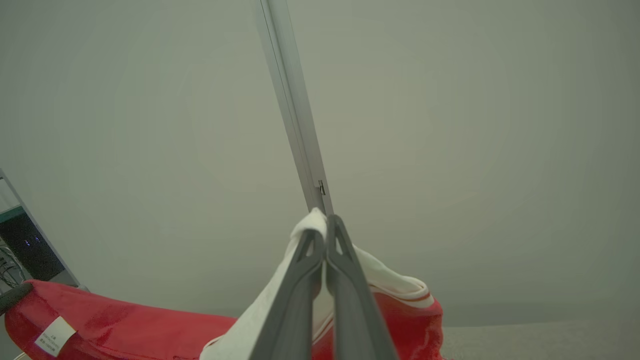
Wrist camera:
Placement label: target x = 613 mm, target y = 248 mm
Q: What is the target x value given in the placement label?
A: The target x value is 613 mm.
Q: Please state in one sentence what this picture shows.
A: A grey two-fingered gripper holds a piece of red and white fabric in front of a plain pale wall.
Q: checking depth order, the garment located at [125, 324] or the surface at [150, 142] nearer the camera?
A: garment located at [125, 324]
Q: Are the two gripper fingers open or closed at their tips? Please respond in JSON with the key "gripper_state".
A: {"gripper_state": "closed"}
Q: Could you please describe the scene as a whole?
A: A grey gripper in the foreground pinches the white part of a red and white fabric item, which also has a white label on its red section at the left. Behind it is a plain, pale grey-green surface with a slanted grey strip running down from the top. At the left edge, part of a dark panel with a light frame is visible.
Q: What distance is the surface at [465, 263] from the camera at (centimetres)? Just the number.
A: 51.1
